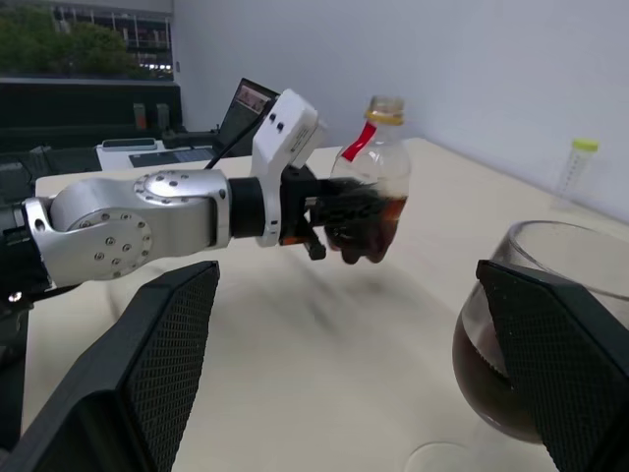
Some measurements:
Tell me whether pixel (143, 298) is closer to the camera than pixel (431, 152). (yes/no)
yes
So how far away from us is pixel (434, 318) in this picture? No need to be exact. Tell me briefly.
Pixel (434, 318) sits about 373 mm away.
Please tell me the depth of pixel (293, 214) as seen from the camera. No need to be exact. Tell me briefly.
Estimated at 312 mm.
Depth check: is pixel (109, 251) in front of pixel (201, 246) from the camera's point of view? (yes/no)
yes
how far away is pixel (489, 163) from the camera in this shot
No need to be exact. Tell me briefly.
About 801 mm.
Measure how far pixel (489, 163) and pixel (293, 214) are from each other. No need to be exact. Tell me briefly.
The distance is about 637 mm.
